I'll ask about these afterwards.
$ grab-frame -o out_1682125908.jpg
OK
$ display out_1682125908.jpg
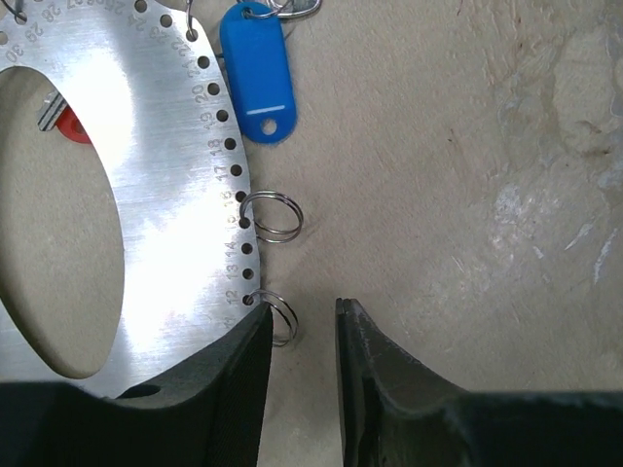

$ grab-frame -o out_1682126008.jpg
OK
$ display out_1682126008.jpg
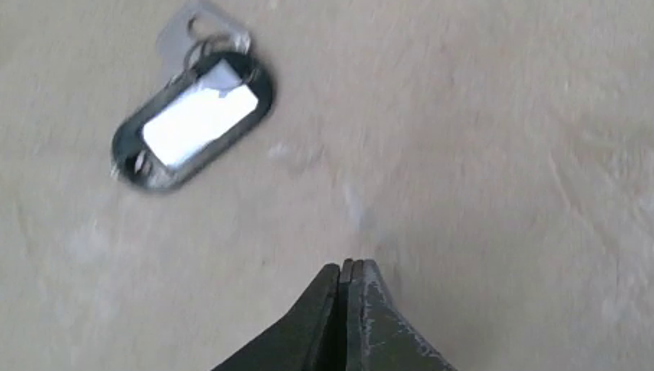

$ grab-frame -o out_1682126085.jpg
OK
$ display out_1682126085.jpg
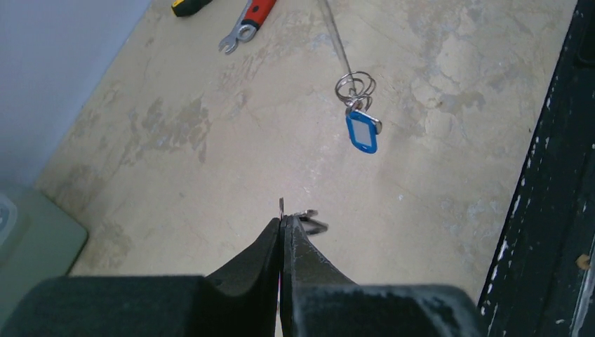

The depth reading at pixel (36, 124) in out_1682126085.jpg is 55 cm.
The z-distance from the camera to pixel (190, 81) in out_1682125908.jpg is 15 cm.
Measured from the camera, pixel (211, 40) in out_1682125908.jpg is 16 cm away.
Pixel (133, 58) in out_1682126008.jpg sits 17 cm from the camera.
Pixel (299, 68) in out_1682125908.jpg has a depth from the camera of 16 cm.
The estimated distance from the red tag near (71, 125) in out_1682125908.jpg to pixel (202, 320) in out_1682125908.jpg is 9 cm.
